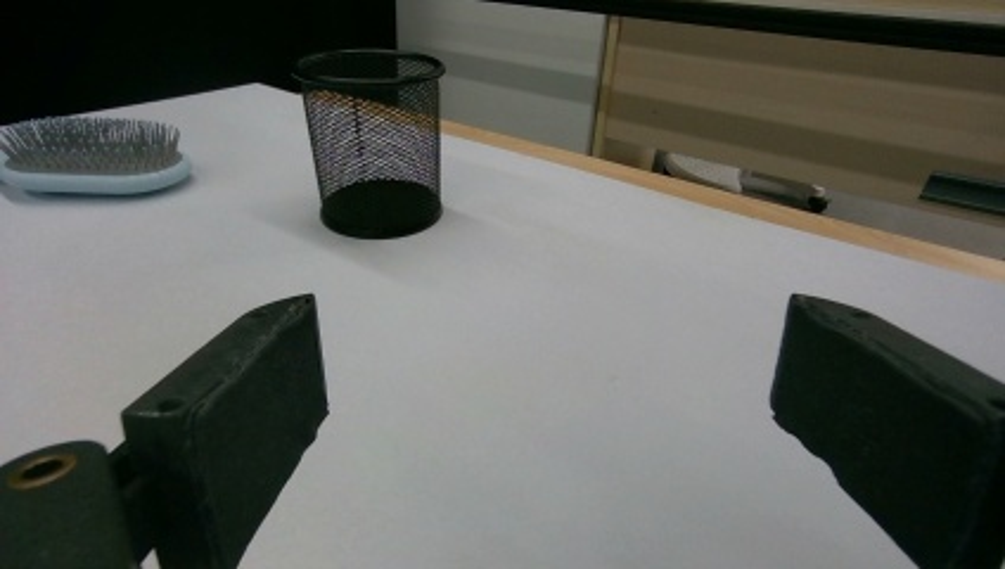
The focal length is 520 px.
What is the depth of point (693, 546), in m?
0.16
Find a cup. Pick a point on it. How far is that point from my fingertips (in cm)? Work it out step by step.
Where the fingertips would meet: pixel (542, 314), depth: about 11.2 cm
Cup: pixel (370, 141), depth: about 29.2 cm
Forward = object depth - fingertip depth = 29.2 - 11.2 = 18.0 cm
Right of the fingertips: about -8.3 cm
Down from the fingertips: about -8.7 cm
Total distance = sqrt(forward^2 + right^2 + down^2) = sqrt(18.0^2 + (-8.3)^2 + (-8.7)^2) = 21.6 cm
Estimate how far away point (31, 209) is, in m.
0.34
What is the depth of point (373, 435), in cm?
19.6
